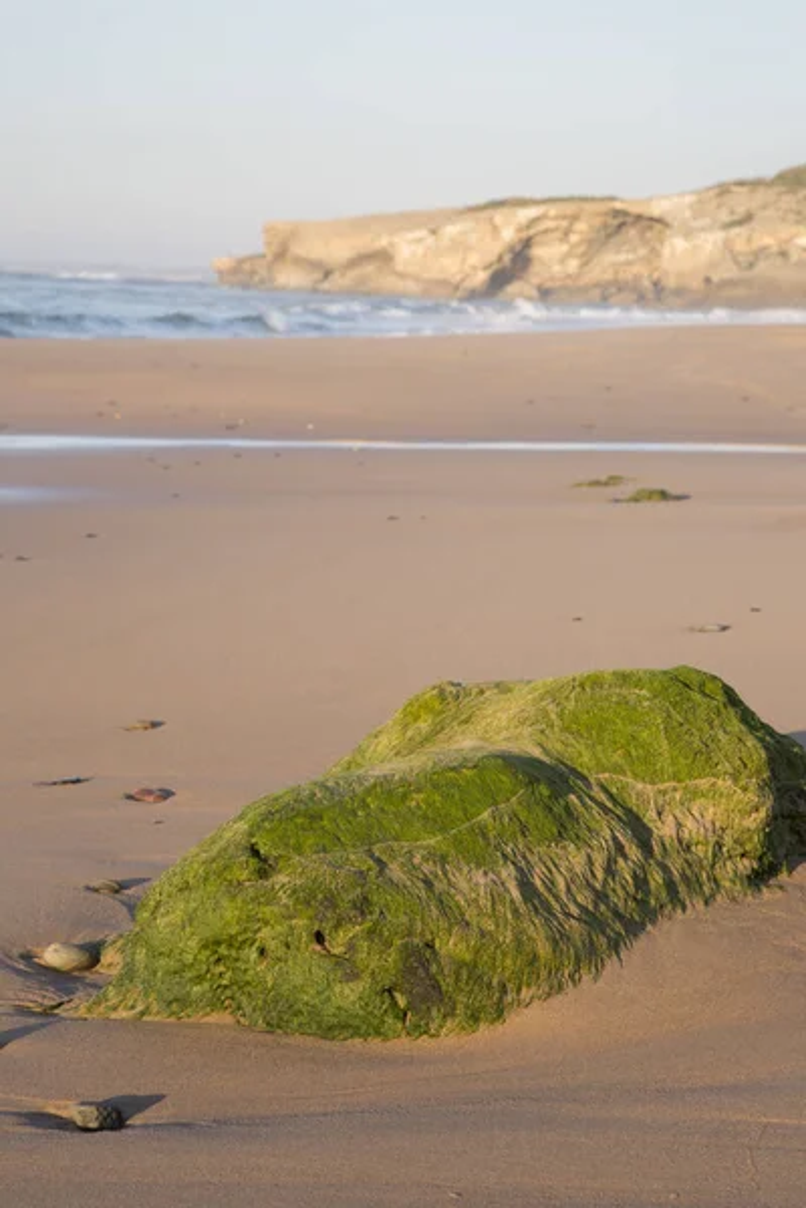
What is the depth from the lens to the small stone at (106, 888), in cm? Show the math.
Edge pixels: (84, 887), (123, 887)
True size across the view ≈ 9.3 cm
Apparent size = 123 − 84 = 39 px
Focal length ≈ 1630 px
Distance from the camera = focal length × true size / apparent size = 1630 × 9.3 / 39 = 388.7 cm
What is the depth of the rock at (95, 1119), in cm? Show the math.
Edge pixels: (67, 1117), (124, 1117)
True size across the view ≈ 9.0 cm
Apparent size = 124 − 67 = 57 px
Distance from the camera = focal length × true size / apparent size = 1630 × 9.0 / 57 = 257.4 cm
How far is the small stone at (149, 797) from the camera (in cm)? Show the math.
Edge pixels: (123, 795), (175, 794)
True size across the view ≈ 15.0 cm
Apparent size = √((175 − 123)² + (795 − 794)²) = 52 px
Distance from the camera = focal length × true size / apparent size = 1630 × 15.0 / 52 = 470.2 cm
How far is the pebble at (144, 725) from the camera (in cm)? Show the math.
Edge pixels: (125, 726), (165, 725)
True size across the view ≈ 13.5 cm
Apparent size = √((165 − 125)² + (726 − 725)²) = 40 px
Distance from the camera = focal length × true size / apparent size = 1630 × 13.5 / 40 = 550.1 cm
